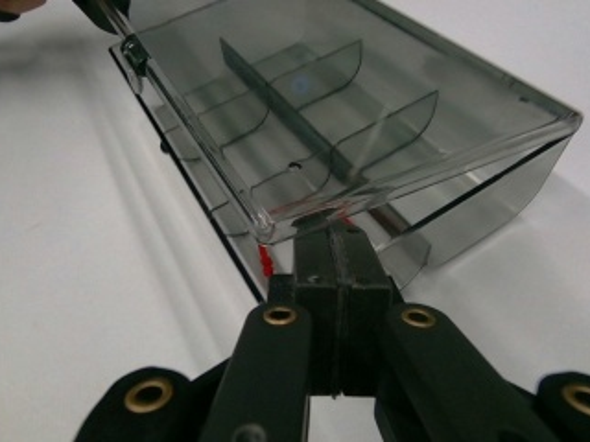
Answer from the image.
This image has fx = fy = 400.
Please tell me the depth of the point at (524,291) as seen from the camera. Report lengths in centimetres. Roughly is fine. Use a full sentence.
In camera coordinates, the point at (524,291) has a depth of 15 centimetres.
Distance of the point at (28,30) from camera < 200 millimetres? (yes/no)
No
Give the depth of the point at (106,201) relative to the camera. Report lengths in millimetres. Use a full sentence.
From where the picture was taken, the point at (106,201) is about 207 millimetres away.
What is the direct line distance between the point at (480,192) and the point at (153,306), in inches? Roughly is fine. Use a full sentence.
Going straight from the point at (480,192) to the point at (153,306) covers 5 inches.
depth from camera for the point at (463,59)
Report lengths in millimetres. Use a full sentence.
The z-distance from the camera to the point at (463,59) is 166 millimetres.
